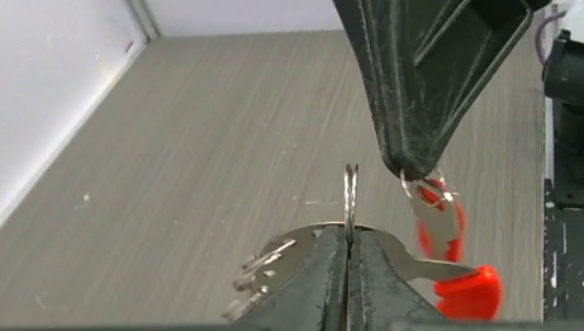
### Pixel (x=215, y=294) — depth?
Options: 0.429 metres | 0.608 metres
0.608 metres

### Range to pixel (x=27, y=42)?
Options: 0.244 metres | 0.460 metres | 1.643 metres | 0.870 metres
0.870 metres

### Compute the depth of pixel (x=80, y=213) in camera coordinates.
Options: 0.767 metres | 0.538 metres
0.767 metres

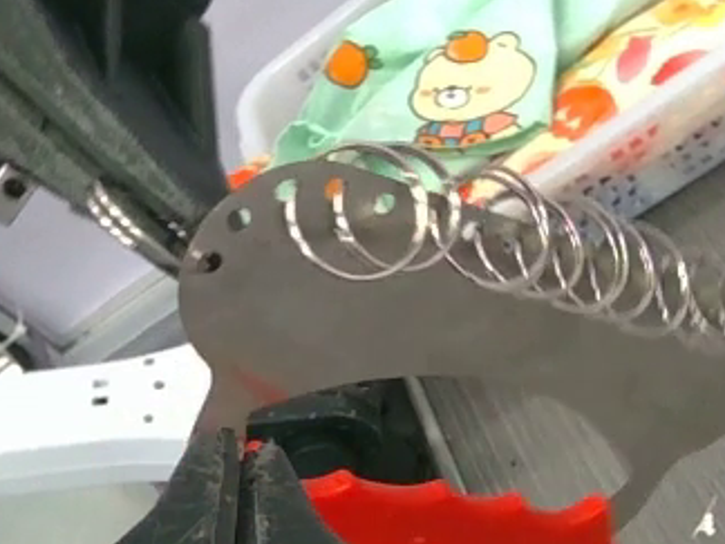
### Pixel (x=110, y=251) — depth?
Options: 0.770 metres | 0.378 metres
0.770 metres

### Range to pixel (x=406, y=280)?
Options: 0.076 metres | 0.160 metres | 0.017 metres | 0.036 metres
0.160 metres

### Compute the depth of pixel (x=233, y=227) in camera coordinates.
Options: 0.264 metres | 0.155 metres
0.155 metres

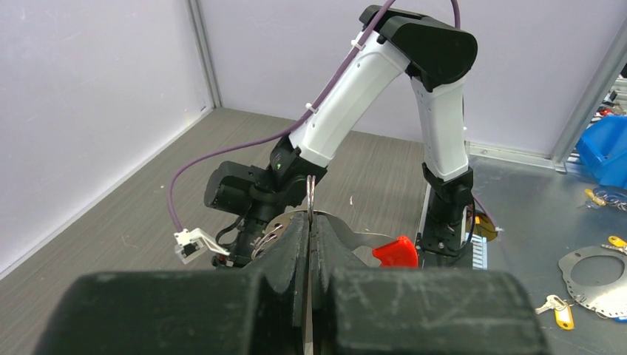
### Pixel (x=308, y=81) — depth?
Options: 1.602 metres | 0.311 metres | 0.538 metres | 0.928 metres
0.928 metres

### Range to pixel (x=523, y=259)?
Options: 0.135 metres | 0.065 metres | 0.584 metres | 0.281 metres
0.584 metres

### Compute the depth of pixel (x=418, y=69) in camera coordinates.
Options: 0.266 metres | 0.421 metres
0.421 metres

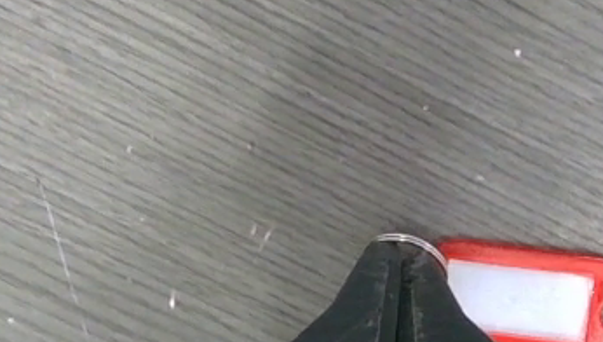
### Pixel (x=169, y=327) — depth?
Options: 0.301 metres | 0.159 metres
0.159 metres

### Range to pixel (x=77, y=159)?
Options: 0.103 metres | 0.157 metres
0.157 metres

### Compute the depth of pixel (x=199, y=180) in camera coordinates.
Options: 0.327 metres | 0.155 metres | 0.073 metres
0.155 metres

